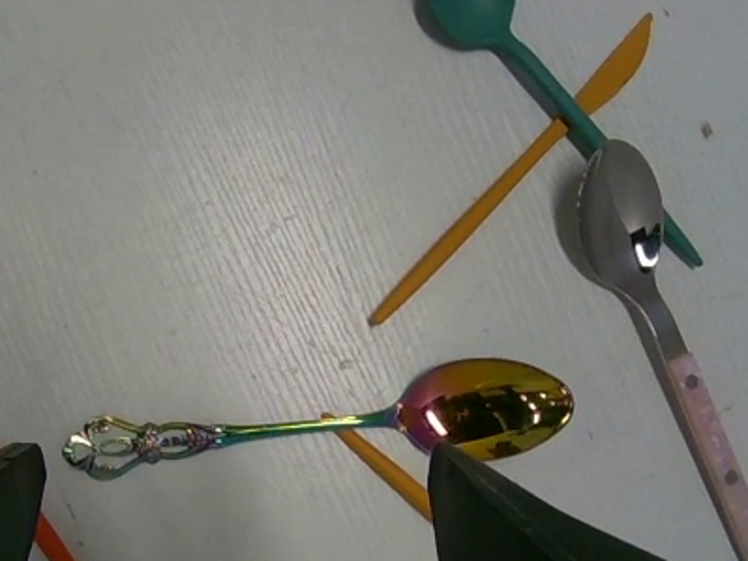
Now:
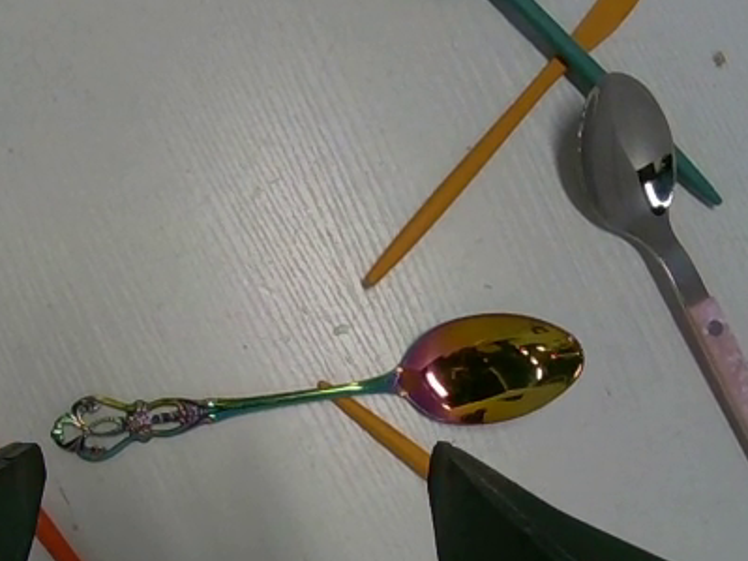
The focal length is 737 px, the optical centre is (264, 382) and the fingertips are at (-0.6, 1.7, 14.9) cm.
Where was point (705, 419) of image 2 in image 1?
[678, 465]
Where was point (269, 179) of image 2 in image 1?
[284, 215]
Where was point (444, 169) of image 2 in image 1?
[450, 217]
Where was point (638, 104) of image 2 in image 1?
[634, 171]
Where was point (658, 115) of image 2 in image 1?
[652, 183]
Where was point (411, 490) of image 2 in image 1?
[405, 519]
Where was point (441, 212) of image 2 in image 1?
[446, 258]
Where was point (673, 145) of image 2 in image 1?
[662, 208]
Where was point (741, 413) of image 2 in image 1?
[710, 462]
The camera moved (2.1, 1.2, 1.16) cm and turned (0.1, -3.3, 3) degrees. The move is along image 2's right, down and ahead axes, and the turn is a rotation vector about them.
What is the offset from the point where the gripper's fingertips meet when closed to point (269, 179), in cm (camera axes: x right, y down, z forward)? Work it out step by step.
Match in image 1: (284, 215)
Lens distortion: small
Without the rotation = (284, 215) rotated by (-0.1, 3.3, -3) degrees = (318, 214)
Parallax in x = 318 - 269 = 49 px
Pixels from centre = 318 - 264 = 54 px
Depth = (focal length * move right - pixels from centre * move ahead) / parallax = (737 * 2.1 - 54 * 1.16) / 49 = (1547.7 - 62.64) / 49 = 1485.06 / 49 = 30.3 cm
Right of the camera = (x - centre x) * depth / focal length = (269 - 264) * 30.3 / 737 = 0.2 cm
Down from the camera = (y - centre y) * depth / focal length = (179 - 382) * 30.3 / 737 = -8.3 cm
From the fingertips = (right, down, depth) - fingertips = (0.2, -8.3, 30.3) - (-0.6, 1.7, 14.9) = (0.8, -10.0, 15.4) cm
Would closing now pinch that exact spot? no
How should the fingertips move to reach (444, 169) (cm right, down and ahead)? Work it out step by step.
Match in image 1: (450, 217)
Lens distortion: small
Without the rotation = (450, 217) rotated by (-0.1, 3.3, -3) degrees = (487, 205)
Parallax in x = 487 - 444 = 43 px
Pixels from centre = 487 - 264 = 223 px
Depth = (focal length * move right - pixels from centre * move ahead) / parallax = (737 * 2.1 - 223 * 1.16) / 43 = (1547.7 - 258.68) / 43 = 1289.02 / 43 = 30.0 cm
Right of the camera = (x - centre x) * depth / focal length = (444 - 264) * 30.0 / 737 = 7.3 cm
Down from the camera = (y - centre y) * depth / focal length = (169 - 382) * 30.0 / 737 = -8.7 cm
From the fingertips = (right, down, depth) - fingertips = (7.3, -8.7, 30.0) - (-0.6, 1.7, 14.9) = (7.9, -10.4, 15.1) cm
Would closing now pinch that exact spot? no
